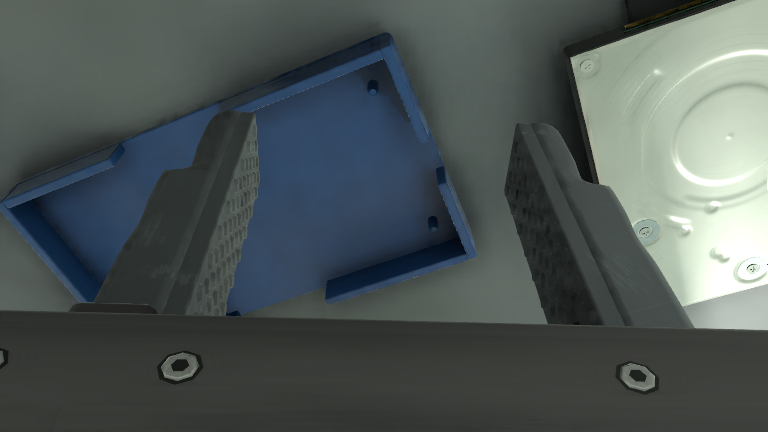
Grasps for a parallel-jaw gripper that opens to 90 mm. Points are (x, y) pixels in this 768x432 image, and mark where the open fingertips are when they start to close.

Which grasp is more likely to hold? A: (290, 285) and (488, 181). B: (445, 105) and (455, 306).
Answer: A

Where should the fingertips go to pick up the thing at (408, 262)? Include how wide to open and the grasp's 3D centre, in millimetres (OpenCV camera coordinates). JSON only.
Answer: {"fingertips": [[346, 209], [486, 300]], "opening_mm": 62, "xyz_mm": [12, 14, 224]}

